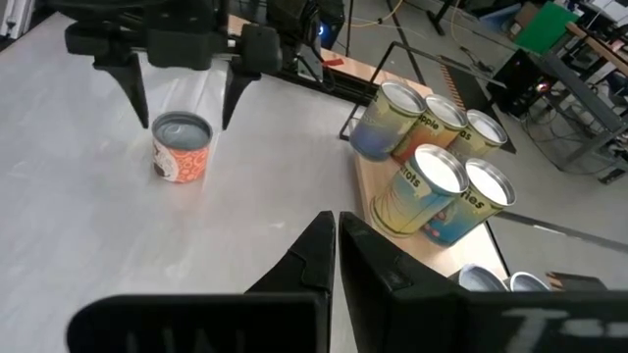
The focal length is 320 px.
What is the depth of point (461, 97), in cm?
321.6
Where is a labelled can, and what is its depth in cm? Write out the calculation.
Position in the image: (395, 108)
Edge pixels: (359, 153), (410, 87)
Size in pixels = sqrt((410 - 359)**2 + (153 - 87)**2) = 83 px
True size ~ 11.3 cm
Depth = focal length * true size / size in pixels = 320 * 11.3 / 83 = 43.6 cm
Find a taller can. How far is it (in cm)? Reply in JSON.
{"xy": [442, 123], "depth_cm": 42.3}
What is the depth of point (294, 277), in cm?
6.4
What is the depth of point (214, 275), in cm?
32.9
